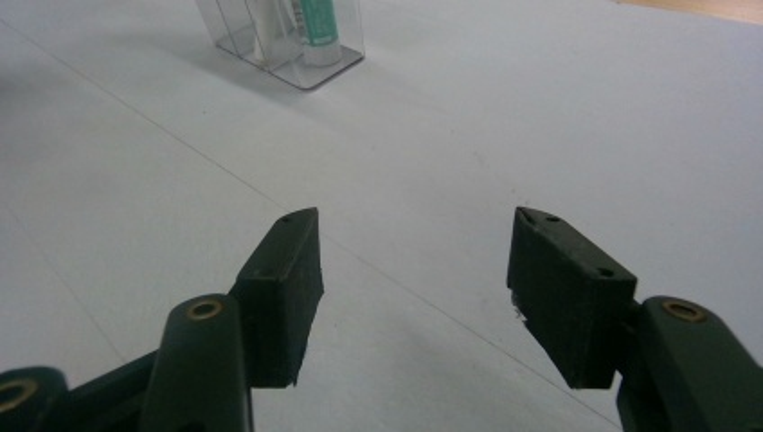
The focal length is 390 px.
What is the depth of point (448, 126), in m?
0.225
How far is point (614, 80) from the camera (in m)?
0.238
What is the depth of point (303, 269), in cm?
8.5
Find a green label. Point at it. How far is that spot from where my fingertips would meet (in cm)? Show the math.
Where the fingertips would meet: pixel (411, 238), depth ≈ 11.2 cm
Green label: pixel (321, 35), depth ≈ 24.7 cm
Forward = object depth - fingertip depth = 24.7 - 11.2 = 13.5 cm
Right of the fingertips ≈ -4.7 cm
Down from the fingertips ≈ -12.1 cm
Straight-line distance = √(forward² + right² + down²) = √(13.5² + (-4.7)² + (-12.1)²) = 18.7 cm
